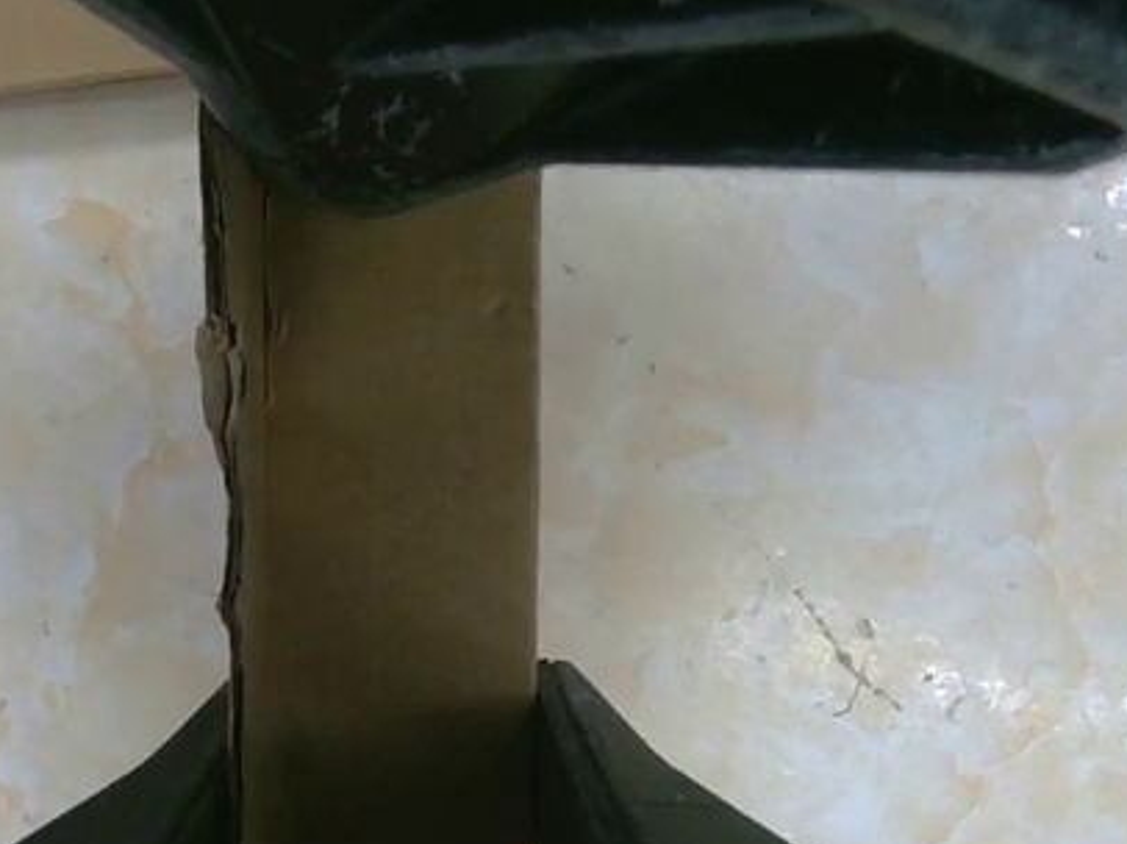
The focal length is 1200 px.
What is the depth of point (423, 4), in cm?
7.4
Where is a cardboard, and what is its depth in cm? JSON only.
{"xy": [367, 334], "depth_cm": 12.1}
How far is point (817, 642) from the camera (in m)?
0.250
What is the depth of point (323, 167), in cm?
9.5
